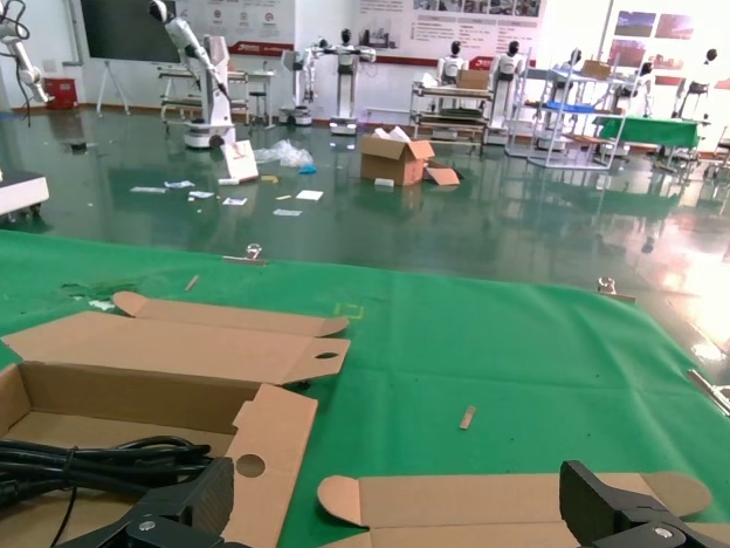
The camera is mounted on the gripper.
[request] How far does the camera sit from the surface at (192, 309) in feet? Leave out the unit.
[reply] 2.0
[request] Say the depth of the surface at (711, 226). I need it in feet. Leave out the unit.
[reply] 12.0
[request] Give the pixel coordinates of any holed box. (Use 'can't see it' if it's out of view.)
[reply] (269, 429)
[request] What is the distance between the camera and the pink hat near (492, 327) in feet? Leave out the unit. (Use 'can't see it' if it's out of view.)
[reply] can't see it
